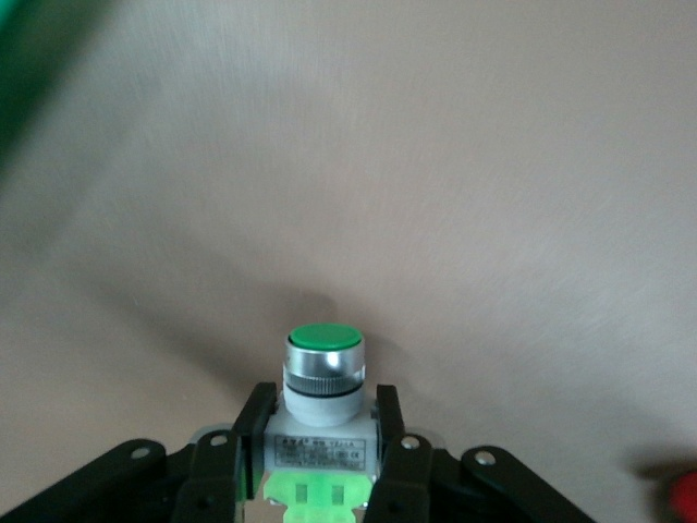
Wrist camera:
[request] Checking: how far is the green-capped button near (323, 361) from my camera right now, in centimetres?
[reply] Roughly 13 cm.
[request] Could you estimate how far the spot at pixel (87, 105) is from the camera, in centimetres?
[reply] Roughly 17 cm.
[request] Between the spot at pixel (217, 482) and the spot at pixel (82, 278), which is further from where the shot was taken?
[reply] The spot at pixel (82, 278).
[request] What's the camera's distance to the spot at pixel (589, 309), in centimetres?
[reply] Roughly 17 cm.
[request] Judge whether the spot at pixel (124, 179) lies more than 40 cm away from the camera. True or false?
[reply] False.
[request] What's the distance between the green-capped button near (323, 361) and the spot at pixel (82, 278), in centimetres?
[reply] Roughly 12 cm.
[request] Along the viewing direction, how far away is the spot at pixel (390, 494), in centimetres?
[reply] Roughly 9 cm.
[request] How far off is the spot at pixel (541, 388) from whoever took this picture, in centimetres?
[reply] Roughly 18 cm.
